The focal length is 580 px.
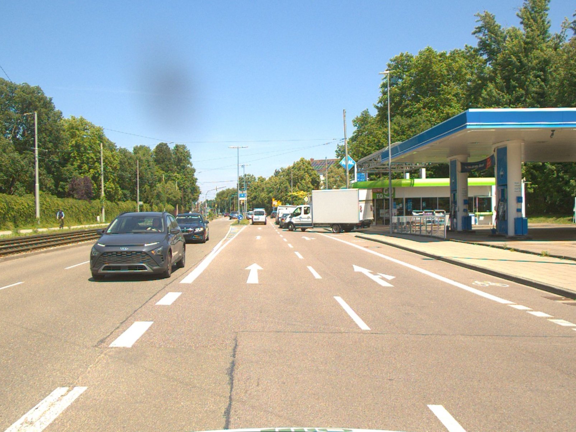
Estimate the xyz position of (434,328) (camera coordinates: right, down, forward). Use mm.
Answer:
(1995, 1458, 7978)

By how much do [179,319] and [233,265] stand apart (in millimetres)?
8423

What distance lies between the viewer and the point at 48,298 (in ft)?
33.8

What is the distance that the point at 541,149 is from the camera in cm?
3473

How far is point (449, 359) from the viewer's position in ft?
20.7

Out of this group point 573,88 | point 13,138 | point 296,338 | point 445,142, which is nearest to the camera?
point 296,338

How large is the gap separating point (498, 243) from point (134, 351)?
21.5m

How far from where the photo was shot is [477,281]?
13821mm

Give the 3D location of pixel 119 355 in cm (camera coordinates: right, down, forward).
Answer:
(-179, 141, 615)

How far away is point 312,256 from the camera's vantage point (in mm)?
19989

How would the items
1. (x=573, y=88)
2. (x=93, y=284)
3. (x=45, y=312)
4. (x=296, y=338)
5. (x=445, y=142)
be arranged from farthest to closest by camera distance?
(x=573, y=88) → (x=445, y=142) → (x=93, y=284) → (x=45, y=312) → (x=296, y=338)

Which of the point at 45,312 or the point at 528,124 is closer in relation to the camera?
the point at 45,312

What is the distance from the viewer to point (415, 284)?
1279 centimetres

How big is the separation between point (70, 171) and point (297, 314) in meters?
72.5

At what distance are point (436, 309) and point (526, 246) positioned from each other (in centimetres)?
1525

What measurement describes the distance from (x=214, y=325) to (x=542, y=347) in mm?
4069

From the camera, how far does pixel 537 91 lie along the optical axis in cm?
5620

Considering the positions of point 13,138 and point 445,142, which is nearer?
point 445,142

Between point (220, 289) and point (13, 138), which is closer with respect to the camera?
point (220, 289)

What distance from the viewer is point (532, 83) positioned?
57100 millimetres

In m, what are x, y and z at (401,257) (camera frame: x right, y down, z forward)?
(3.94, 1.38, 20.26)

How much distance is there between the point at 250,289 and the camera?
11373mm

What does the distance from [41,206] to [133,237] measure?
155ft
